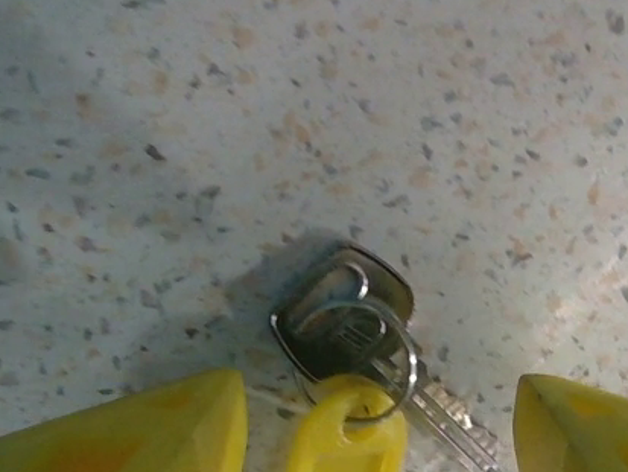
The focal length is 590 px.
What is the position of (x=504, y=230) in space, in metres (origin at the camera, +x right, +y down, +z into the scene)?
(0.035, -0.001, 0.106)

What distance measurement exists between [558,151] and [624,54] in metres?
0.021

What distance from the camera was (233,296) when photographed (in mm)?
109

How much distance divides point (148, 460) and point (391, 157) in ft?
0.200

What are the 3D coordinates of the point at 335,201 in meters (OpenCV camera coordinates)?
(0.004, -0.006, 0.106)

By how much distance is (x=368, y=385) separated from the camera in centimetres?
10.8

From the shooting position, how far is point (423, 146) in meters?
0.103

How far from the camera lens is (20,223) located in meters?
0.108

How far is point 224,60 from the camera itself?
0.334ft

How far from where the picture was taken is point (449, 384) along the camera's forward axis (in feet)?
0.365

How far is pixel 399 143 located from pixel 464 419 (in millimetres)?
53

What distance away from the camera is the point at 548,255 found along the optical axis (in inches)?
4.19

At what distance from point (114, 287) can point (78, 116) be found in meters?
0.030

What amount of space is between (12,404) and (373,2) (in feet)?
0.316

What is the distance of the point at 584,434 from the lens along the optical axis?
6.9cm

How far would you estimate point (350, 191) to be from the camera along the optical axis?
10.5cm

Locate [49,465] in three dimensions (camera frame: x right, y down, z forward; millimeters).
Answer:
(-30, 26, 72)
